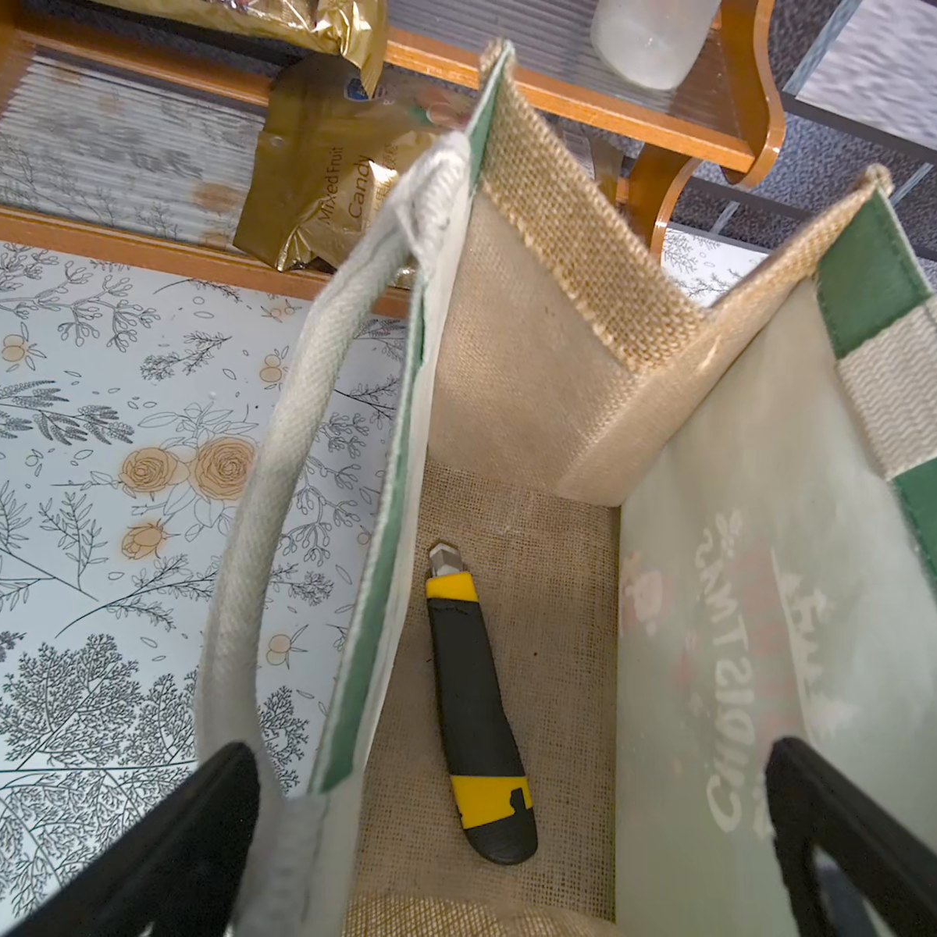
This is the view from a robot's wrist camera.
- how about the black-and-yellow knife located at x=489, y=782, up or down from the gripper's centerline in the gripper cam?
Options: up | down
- down
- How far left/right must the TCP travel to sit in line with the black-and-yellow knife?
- 0.8 cm to the left
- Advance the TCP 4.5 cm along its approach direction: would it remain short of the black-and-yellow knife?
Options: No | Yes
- Yes
